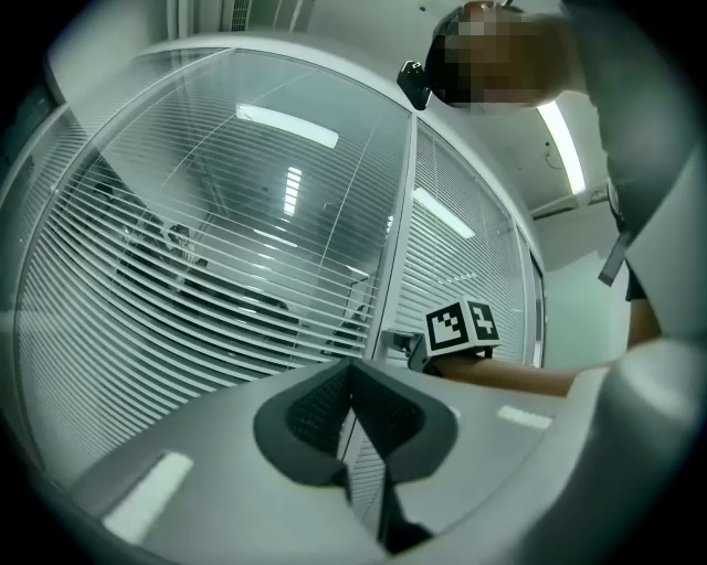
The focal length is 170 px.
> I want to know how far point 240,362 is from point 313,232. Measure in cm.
The real-world distance between point 240,362 and point 313,232 is approximately 29.7 centimeters.
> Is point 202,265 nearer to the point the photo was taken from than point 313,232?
Yes.
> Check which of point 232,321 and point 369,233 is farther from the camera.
Comparing point 232,321 with point 369,233, the object at greater depth is point 369,233.
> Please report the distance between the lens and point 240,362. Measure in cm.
In this image, the depth of point 240,362 is roughly 24.6 centimeters.
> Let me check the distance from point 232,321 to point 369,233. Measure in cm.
Point 232,321 and point 369,233 sit about 36.0 centimeters from each other.
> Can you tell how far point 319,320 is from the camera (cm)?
From the viewpoint of this photo, point 319,320 is 32.9 centimeters away.
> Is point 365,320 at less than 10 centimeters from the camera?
No.
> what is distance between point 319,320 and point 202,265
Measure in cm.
As the crow flies, point 319,320 to point 202,265 is 25.2 centimeters.
